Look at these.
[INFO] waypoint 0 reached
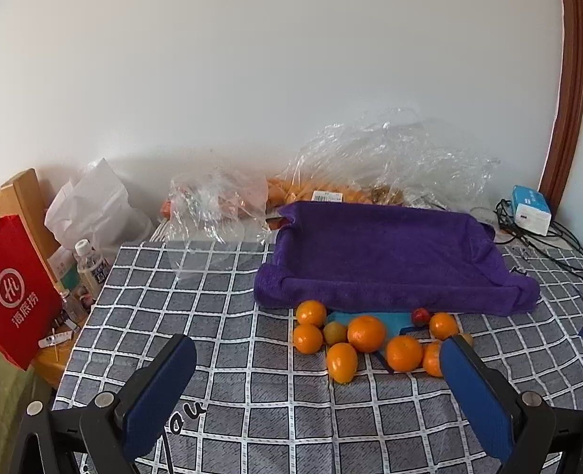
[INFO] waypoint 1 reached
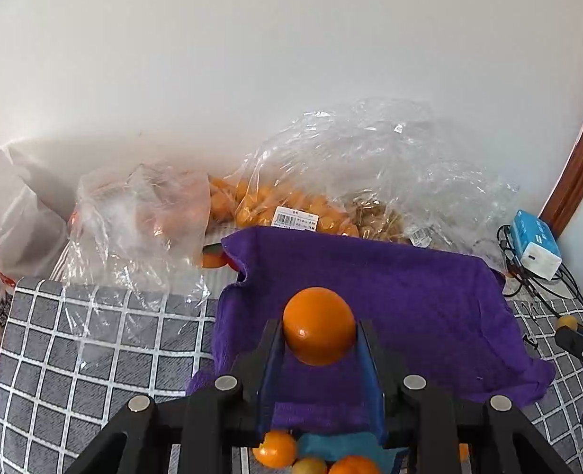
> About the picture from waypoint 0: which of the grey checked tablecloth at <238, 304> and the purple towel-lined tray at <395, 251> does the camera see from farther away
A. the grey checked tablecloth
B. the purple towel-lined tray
B.
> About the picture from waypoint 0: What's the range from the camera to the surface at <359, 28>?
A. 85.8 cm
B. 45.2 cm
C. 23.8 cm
B.
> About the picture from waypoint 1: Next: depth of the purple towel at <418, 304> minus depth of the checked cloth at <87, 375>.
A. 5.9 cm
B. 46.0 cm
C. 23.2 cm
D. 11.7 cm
D.
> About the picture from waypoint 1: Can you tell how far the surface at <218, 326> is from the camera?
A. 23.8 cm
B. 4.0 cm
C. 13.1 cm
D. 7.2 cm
A.
